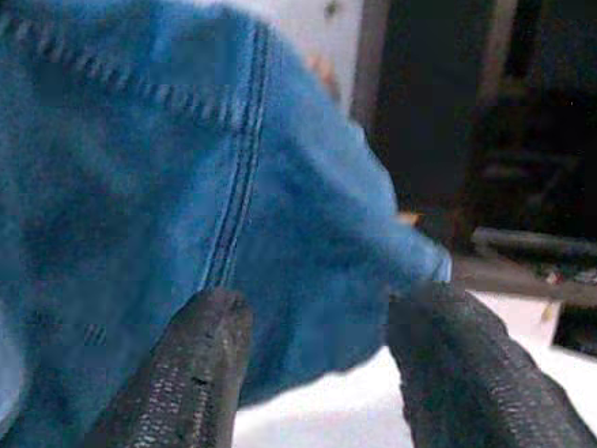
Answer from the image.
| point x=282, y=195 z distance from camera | 28.3 centimeters |
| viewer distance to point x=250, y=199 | 27.9 centimeters |
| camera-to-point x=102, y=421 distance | 6.4 centimeters |
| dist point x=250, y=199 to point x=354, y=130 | 7.7 centimeters |
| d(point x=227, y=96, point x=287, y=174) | 4.9 centimeters |
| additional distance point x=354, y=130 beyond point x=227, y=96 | 4.2 centimeters |
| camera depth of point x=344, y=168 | 29.2 centimeters |
